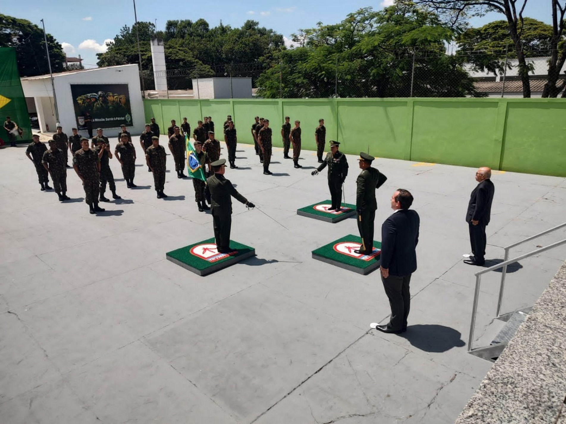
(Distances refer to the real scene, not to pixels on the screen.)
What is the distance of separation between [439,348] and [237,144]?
61.7 feet

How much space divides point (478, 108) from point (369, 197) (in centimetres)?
917

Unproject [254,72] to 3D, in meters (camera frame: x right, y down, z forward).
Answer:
(-1.46, -7.21, 21.44)

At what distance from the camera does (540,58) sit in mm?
17188

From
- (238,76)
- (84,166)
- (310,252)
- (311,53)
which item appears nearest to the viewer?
(310,252)

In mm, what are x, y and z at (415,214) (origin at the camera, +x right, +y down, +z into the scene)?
(1490, 30, 4668)

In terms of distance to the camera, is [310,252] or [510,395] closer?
[510,395]

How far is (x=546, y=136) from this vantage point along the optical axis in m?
12.6

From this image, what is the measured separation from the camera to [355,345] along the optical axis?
4754mm

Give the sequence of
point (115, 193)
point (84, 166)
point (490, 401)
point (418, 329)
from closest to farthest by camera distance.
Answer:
point (490, 401)
point (418, 329)
point (84, 166)
point (115, 193)

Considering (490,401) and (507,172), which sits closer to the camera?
(490,401)

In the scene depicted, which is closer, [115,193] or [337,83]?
[115,193]

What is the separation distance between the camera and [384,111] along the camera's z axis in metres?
16.1

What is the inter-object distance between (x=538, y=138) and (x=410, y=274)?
10817 mm

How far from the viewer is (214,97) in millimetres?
25562

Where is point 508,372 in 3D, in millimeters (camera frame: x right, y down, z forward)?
(1565, 1114, 2875)

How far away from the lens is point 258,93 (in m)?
26.0

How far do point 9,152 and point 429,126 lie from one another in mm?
20239

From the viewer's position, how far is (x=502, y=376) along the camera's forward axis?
2840 millimetres

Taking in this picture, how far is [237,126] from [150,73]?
73.2 ft

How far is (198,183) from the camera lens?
1010cm

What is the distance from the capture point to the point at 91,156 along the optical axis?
32.5 ft

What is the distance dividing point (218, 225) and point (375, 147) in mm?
11269
